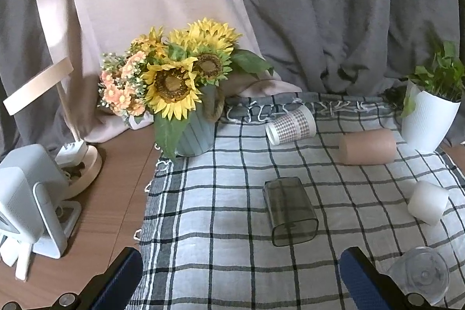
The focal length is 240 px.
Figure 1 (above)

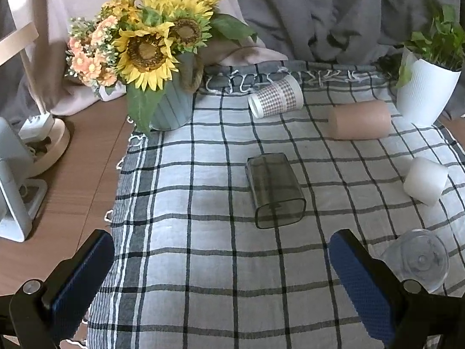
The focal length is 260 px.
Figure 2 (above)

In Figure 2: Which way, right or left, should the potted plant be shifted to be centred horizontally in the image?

left

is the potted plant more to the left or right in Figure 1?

right

